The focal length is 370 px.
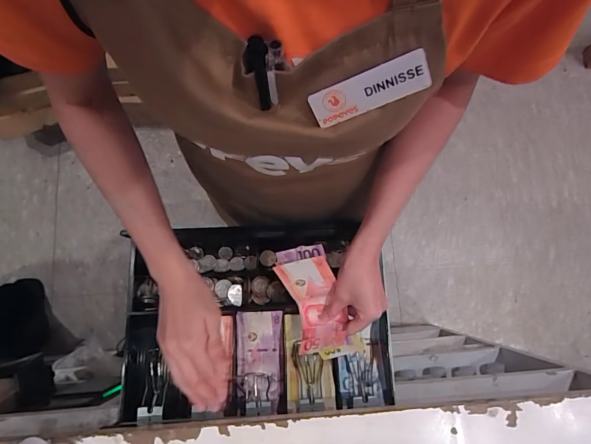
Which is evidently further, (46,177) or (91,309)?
(46,177)

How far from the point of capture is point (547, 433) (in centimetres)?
43.5

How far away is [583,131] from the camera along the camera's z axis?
1.296 m

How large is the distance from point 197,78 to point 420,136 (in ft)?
0.864

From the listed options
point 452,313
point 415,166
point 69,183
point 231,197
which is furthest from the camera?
point 69,183

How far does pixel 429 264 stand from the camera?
1.304 metres

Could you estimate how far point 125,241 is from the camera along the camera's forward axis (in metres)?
1.348

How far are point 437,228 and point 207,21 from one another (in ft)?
4.057

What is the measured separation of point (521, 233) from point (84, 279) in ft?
5.051

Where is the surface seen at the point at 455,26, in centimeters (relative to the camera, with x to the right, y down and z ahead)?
(9.3, -11.4, 21.3)

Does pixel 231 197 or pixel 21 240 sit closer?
pixel 231 197

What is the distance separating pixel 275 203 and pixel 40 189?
1310 millimetres

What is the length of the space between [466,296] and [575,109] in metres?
0.785

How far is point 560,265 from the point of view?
1.263 meters

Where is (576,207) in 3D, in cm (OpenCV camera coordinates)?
(99.1, -5.2, 127.0)

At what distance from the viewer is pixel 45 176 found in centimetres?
144.2

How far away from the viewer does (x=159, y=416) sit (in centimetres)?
50.5

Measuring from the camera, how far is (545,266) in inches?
50.01

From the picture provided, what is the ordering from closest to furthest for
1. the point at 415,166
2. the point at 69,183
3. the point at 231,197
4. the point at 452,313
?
the point at 415,166 < the point at 231,197 < the point at 452,313 < the point at 69,183

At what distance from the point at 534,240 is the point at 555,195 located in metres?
0.179

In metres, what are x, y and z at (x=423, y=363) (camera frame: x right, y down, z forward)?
(0.273, 0.300, 0.782)

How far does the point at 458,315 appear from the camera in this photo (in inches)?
49.63

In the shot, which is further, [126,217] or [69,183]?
[69,183]
